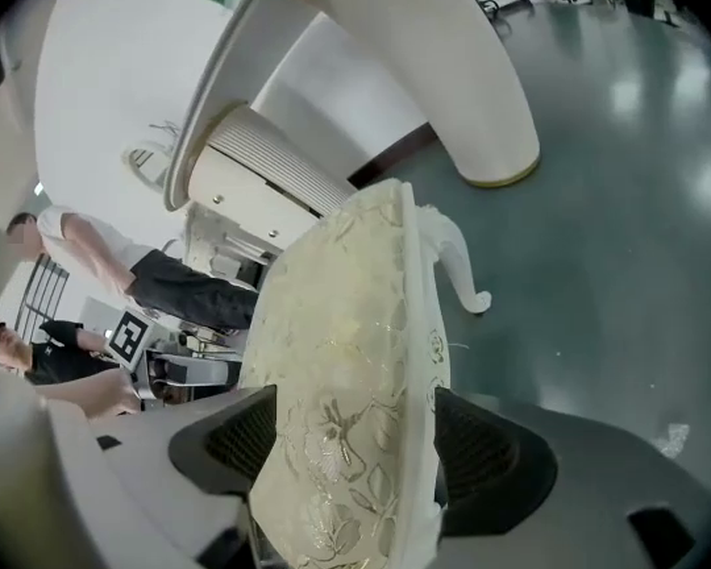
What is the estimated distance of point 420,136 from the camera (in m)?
0.768

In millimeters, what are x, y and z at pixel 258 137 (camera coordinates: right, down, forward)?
(-285, -438, 482)

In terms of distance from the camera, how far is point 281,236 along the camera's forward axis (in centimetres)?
66.2

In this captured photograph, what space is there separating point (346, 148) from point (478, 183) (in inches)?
25.34

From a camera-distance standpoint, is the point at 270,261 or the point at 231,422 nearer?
the point at 231,422

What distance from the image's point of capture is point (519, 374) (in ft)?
0.988

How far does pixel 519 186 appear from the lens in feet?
1.411

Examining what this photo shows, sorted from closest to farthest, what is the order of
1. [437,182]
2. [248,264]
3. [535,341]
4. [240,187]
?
[535,341] < [240,187] < [437,182] < [248,264]

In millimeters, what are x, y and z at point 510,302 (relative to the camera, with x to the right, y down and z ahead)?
(337, 37, 369)

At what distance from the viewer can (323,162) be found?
36.67 inches

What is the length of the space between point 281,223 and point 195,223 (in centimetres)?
63.9

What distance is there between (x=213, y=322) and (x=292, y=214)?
52.7cm

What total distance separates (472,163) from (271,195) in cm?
60.3

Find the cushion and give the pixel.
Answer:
(340, 397)

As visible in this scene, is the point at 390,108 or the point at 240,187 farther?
the point at 390,108

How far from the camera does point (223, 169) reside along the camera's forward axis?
0.468 metres

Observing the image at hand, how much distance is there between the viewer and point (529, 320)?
32.6 centimetres

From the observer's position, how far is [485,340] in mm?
378
